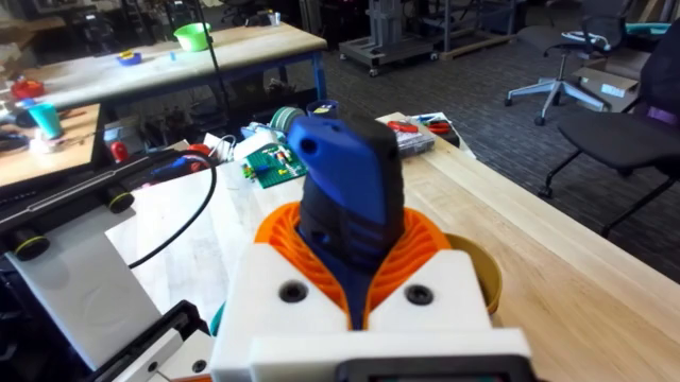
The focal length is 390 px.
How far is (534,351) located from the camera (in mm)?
471

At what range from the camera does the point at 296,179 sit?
82.4 cm

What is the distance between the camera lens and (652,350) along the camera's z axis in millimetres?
459

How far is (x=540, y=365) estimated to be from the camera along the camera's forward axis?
456 millimetres

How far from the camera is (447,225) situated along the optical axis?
670 millimetres

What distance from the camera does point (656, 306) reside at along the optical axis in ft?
1.655

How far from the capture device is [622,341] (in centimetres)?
47.0
